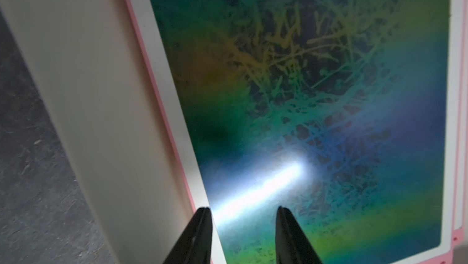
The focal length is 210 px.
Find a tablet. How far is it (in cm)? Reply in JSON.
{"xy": [306, 54], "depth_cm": 11.8}
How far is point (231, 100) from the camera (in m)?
0.121
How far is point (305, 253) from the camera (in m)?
0.071
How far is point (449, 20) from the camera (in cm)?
12.0
